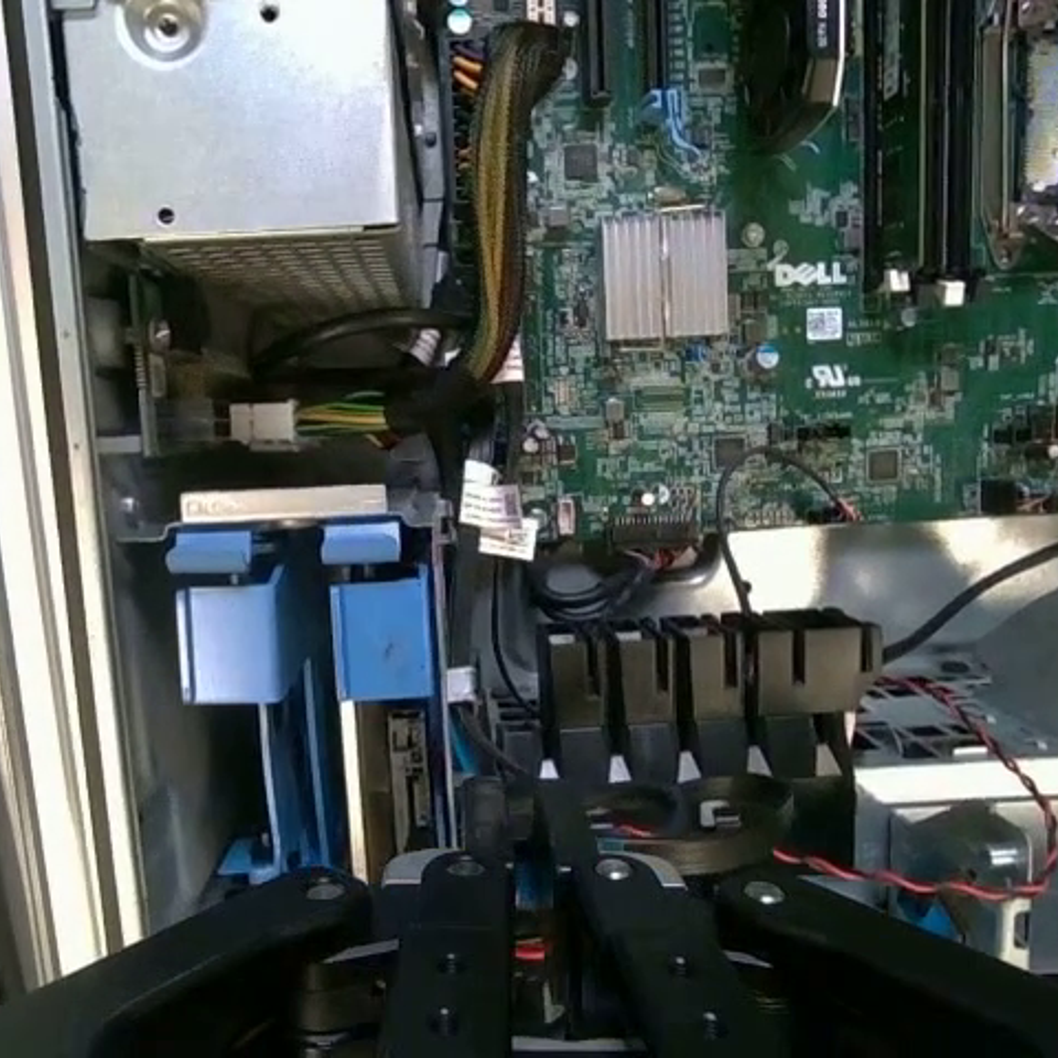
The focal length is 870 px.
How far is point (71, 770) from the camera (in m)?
0.365
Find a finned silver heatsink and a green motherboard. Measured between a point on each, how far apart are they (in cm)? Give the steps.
Finned silver heatsink: at (664, 258), depth ≈ 30.7 cm
Green motherboard: at (920, 402), depth ≈ 32.3 cm
Gap across the image ≈ 11.1 cm
Depth gap = 32.3 - 30.7 = 1.6 cm
Total distance = √(gap across the image² + depth gap²) = √(11.1² + 1.6²) = 11.2 cm
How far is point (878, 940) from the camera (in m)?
0.089
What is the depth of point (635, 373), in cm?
32.0
